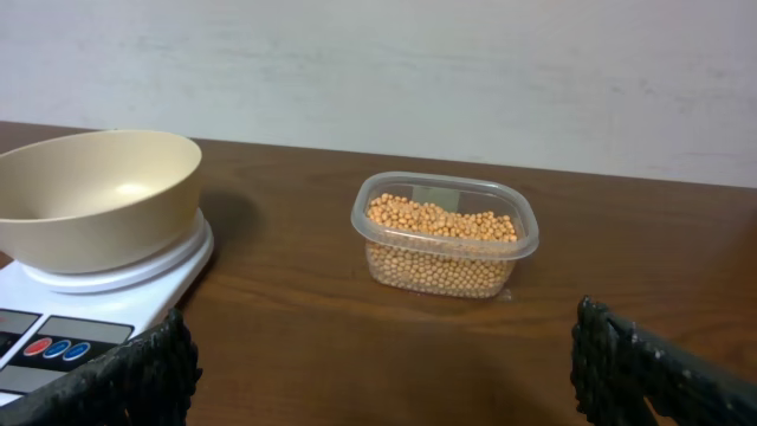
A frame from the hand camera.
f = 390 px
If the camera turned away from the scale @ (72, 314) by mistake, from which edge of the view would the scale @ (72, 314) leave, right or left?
left
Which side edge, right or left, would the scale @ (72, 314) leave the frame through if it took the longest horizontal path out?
right
